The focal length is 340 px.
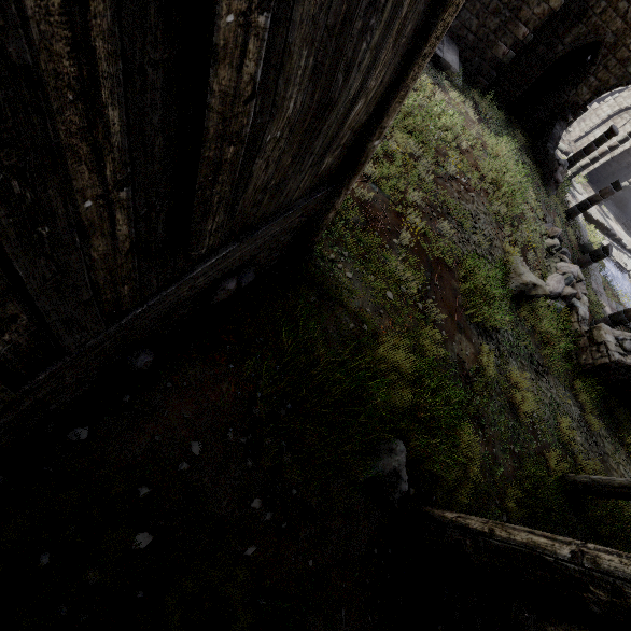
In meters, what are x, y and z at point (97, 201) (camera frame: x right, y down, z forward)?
(-0.77, -0.40, 1.21)

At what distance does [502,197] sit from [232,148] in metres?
11.6

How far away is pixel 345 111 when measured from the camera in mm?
2253

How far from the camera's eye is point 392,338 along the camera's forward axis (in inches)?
211

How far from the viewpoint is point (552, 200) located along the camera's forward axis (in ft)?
53.0

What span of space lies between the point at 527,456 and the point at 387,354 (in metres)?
5.06

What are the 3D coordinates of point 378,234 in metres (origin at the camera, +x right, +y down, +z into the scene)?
(1.11, -1.44, 6.16)

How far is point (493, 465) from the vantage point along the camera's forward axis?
6.63 m

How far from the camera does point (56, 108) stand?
877 millimetres

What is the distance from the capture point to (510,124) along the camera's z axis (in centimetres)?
1734

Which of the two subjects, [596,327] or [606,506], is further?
[596,327]

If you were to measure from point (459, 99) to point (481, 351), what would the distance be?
1083 cm

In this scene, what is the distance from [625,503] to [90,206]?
1431 centimetres

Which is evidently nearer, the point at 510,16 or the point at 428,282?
the point at 428,282

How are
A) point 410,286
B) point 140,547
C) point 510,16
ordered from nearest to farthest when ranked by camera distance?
point 140,547 < point 410,286 < point 510,16

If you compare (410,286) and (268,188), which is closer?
(268,188)

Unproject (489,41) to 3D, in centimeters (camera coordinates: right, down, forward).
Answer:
(736, -1161, 1493)

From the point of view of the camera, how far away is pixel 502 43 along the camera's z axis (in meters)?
14.9

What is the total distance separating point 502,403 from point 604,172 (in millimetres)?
27627

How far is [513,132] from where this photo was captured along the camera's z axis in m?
17.3

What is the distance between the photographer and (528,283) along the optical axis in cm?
953

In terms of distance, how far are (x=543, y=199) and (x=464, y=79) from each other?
6457 mm

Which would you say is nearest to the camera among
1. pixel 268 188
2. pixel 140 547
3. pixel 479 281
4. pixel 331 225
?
pixel 268 188
